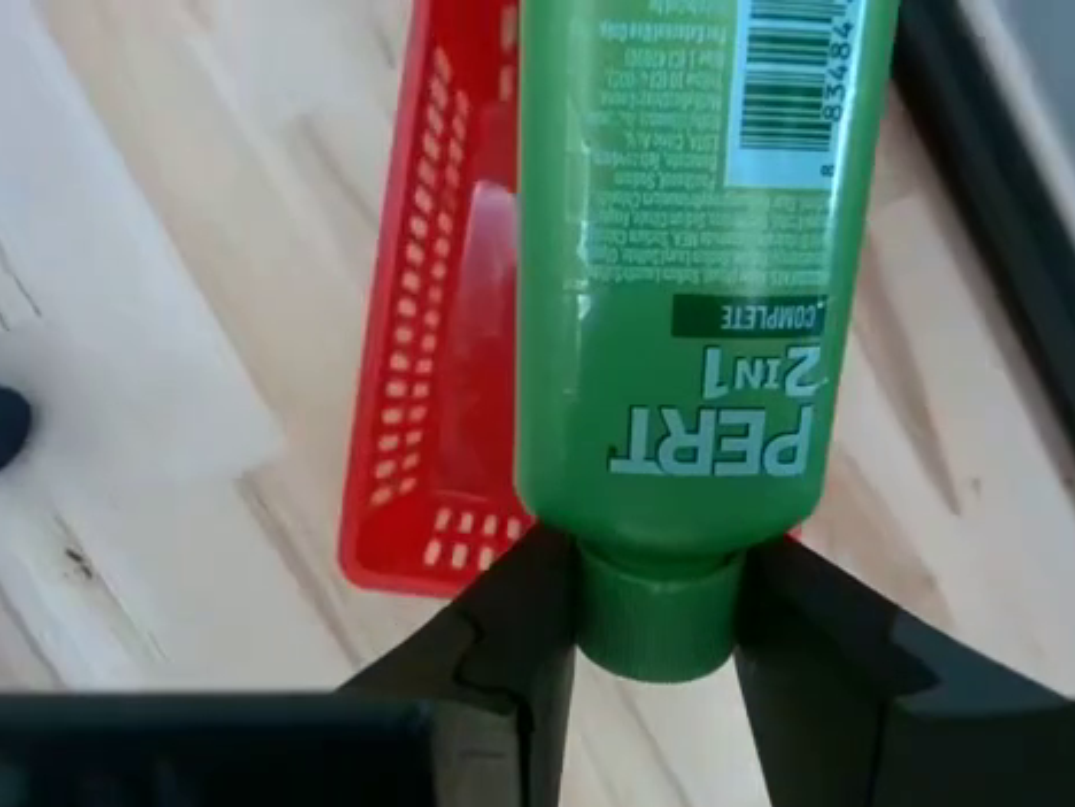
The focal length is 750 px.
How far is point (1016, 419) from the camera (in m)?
0.251
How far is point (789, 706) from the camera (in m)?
0.079
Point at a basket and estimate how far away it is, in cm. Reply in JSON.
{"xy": [435, 518], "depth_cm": 21.3}
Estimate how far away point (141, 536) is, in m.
0.226
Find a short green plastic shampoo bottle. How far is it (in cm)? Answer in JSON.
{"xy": [701, 102], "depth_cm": 7.4}
